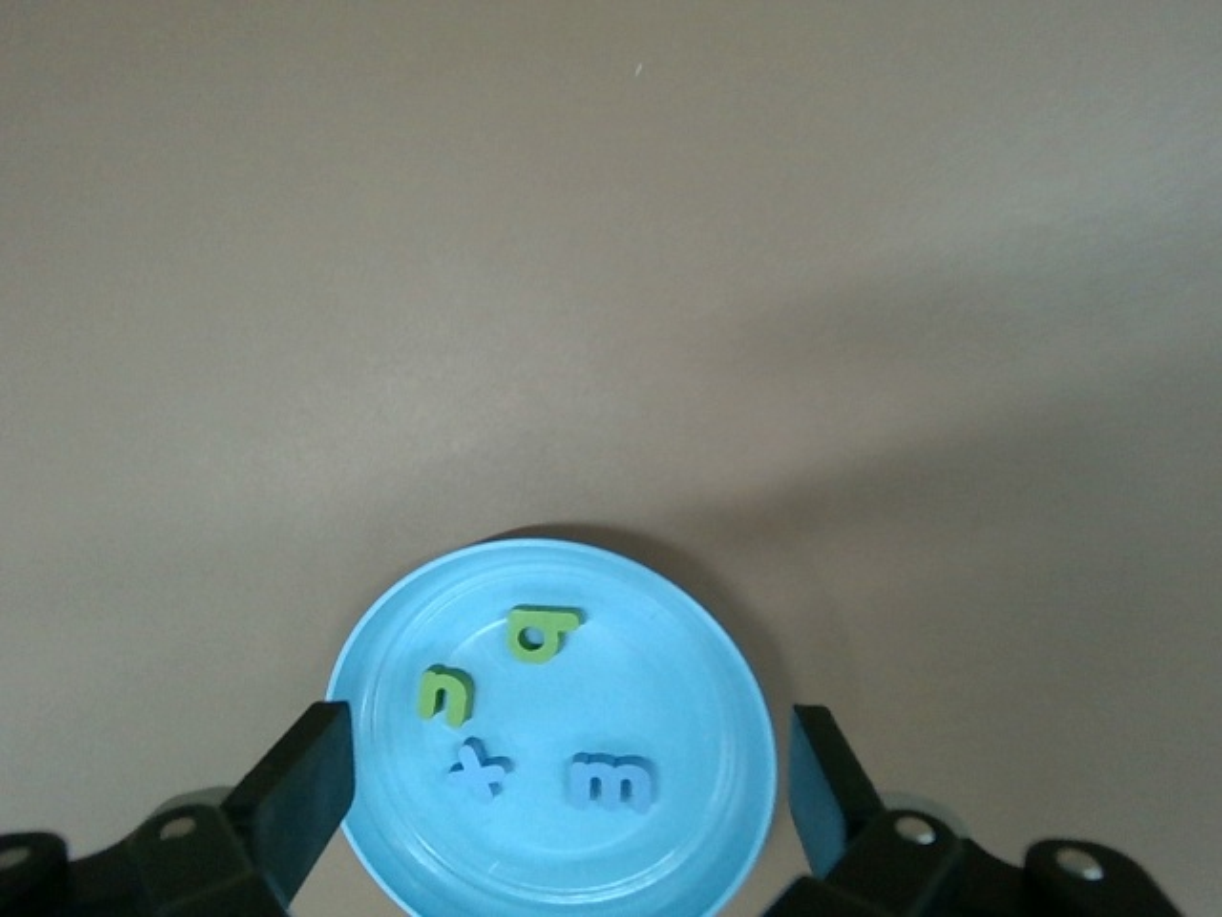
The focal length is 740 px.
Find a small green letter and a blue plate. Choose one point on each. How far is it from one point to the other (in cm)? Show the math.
Small green letter: at (537, 629), depth ~ 33.6 cm
Blue plate: at (566, 749), depth ~ 34.2 cm
Gap in the image plane ~ 5.9 cm
Depth gap = 34.2 - 33.6 = 0.6 cm
Distance = sqrt(gap in the image plane**2 + depth gap**2) = sqrt(5.9**2 + 0.6**2) = 5.9 cm
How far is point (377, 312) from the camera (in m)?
0.329
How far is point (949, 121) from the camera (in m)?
0.292
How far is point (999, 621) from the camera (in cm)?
31.6
